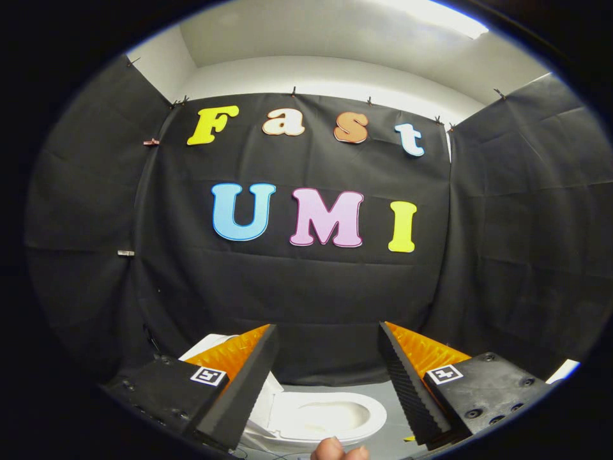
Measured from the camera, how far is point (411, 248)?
1008 mm

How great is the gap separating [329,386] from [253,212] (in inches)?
48.46

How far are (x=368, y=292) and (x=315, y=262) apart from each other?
32.4 centimetres

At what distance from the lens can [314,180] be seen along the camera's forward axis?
1014 millimetres

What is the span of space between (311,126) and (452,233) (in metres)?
1.073

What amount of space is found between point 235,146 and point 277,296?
91.5 centimetres

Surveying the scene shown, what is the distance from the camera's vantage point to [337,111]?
41.80 inches

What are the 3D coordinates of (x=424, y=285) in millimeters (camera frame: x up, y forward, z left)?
(-355, 1002, -660)

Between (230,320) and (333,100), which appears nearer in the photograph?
(230,320)

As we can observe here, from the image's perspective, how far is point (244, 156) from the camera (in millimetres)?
1012

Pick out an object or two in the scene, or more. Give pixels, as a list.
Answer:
- toilet lid [258, 402]
- grey floor [393, 395]
- white ceramic toilet [325, 418]

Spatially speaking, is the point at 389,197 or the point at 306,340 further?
the point at 389,197

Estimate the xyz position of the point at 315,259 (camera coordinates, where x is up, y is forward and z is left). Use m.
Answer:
(-0.157, 0.960, -0.039)

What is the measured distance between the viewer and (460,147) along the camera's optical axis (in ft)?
3.200

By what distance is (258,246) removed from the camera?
94.9 centimetres

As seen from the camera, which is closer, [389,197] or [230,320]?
[230,320]

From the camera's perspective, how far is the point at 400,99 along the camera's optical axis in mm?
1129

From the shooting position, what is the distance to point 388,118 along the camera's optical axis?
108.6 centimetres
